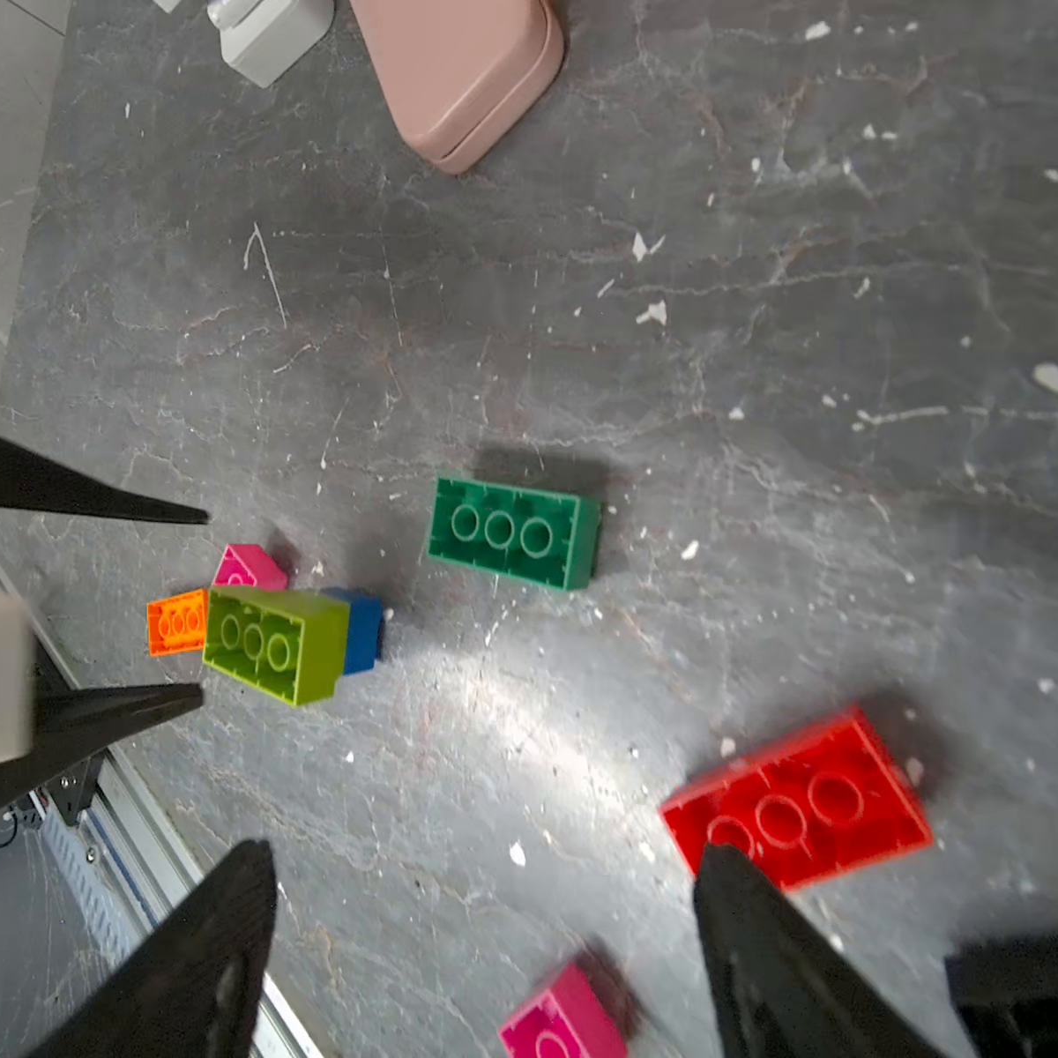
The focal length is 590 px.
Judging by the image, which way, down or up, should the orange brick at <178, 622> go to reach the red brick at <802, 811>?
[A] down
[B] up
[A]
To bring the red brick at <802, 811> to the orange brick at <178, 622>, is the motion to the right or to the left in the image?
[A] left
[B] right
[A]
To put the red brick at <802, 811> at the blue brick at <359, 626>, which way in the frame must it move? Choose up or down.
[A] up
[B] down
[A]
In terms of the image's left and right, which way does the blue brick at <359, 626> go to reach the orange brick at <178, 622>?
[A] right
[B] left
[B]
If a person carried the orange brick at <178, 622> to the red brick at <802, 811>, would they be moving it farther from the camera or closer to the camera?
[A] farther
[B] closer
[B]
